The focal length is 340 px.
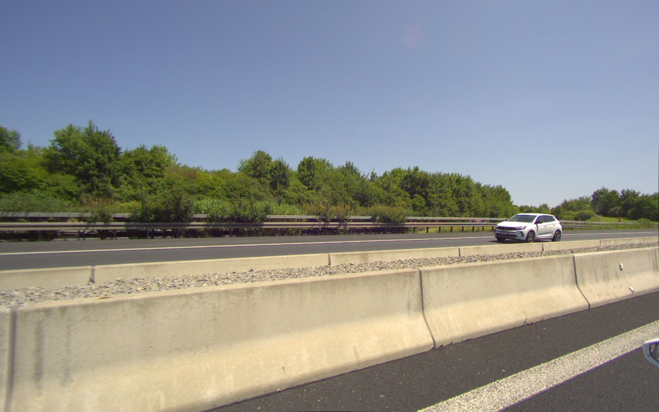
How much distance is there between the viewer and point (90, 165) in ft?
115

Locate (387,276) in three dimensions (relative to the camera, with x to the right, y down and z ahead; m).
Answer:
(0.60, 0.70, 3.63)

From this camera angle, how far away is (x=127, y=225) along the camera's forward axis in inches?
612

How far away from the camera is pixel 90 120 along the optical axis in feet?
123

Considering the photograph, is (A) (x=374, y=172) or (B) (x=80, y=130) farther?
(A) (x=374, y=172)

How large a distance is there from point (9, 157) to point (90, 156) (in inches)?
248

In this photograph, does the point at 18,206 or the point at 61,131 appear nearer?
the point at 18,206

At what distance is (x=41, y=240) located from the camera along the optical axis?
42.4 ft

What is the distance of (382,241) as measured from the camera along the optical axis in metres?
16.0

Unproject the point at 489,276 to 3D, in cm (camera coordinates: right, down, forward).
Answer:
(211, 87, 453)

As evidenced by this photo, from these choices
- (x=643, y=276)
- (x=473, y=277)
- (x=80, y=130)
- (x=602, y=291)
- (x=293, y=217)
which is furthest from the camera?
(x=80, y=130)

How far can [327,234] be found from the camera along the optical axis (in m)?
18.7

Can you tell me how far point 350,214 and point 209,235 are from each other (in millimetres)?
9187

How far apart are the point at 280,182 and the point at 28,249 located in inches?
1549

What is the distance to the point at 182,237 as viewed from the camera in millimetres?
15627

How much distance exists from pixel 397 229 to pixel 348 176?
33.1 m

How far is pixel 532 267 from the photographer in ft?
16.7

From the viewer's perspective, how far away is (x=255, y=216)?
18.6 metres

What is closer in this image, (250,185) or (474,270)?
(474,270)

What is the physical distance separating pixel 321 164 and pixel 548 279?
195ft

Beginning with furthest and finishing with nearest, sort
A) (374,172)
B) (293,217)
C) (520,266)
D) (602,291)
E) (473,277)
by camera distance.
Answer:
(374,172), (293,217), (602,291), (520,266), (473,277)

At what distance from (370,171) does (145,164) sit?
40474mm

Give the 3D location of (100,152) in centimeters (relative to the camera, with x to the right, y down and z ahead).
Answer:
(-2471, -569, 3605)
